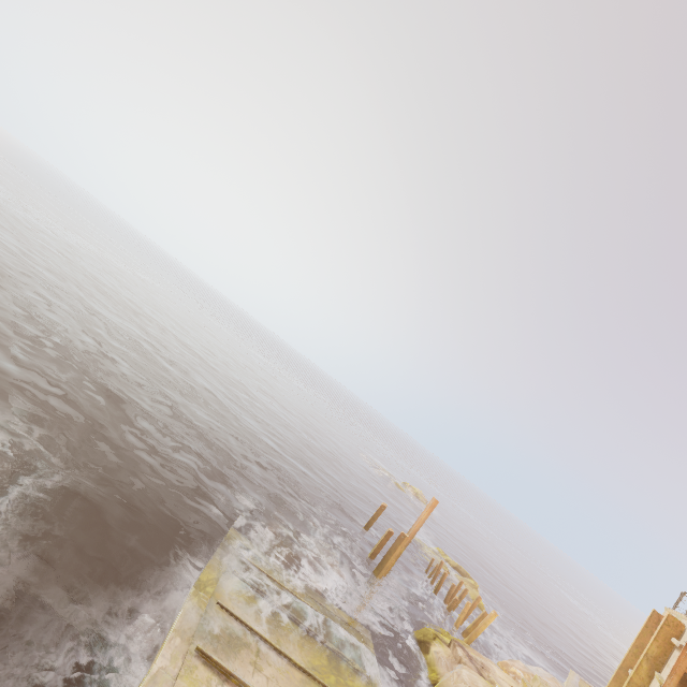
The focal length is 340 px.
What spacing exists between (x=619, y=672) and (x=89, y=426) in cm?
2509

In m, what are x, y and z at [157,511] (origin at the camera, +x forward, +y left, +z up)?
(13.08, 7.09, -6.40)

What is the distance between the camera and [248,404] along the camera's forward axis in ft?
124

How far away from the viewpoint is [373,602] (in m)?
17.9

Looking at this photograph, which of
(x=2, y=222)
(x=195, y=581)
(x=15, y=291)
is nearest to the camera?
(x=195, y=581)

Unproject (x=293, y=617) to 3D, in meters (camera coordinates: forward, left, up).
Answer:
(11.64, 1.69, -9.29)

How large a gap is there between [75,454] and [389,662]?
49.7ft

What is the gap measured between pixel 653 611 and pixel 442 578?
10.5 m

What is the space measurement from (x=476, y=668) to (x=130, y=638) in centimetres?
1379

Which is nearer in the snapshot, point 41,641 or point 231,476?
point 41,641

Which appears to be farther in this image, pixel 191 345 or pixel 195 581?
pixel 191 345

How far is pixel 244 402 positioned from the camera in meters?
37.4

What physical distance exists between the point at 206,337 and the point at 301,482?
41.4 meters

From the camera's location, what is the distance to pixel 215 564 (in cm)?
1130

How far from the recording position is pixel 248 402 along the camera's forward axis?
38781 millimetres

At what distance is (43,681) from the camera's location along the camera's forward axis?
654 centimetres

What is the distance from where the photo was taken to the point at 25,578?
7.98m

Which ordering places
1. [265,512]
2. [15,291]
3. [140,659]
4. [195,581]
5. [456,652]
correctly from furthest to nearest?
[15,291], [265,512], [456,652], [195,581], [140,659]

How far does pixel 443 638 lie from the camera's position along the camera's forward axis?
1588 centimetres

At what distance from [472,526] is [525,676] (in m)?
70.1

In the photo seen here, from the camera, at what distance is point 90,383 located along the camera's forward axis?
60.2 feet

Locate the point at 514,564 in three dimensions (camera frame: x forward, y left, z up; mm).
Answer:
(68688, -34236, -44110)

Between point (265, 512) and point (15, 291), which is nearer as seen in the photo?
point (265, 512)
